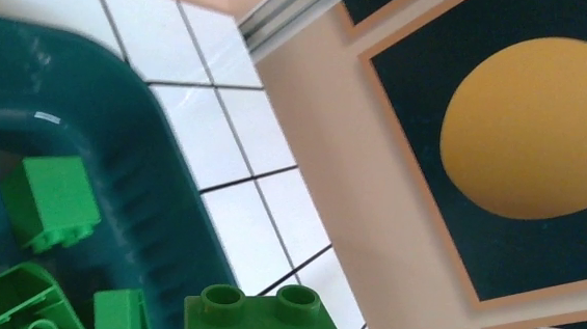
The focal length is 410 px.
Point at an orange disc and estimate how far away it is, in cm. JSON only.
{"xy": [519, 128], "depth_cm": 41.4}
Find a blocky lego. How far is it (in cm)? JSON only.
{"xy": [53, 201], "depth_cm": 20.4}
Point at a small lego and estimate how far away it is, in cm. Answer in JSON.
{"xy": [118, 325], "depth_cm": 18.5}
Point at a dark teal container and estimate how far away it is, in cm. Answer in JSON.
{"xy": [161, 190], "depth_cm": 24.6}
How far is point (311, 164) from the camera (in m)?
0.536
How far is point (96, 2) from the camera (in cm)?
32.3
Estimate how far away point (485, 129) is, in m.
0.431
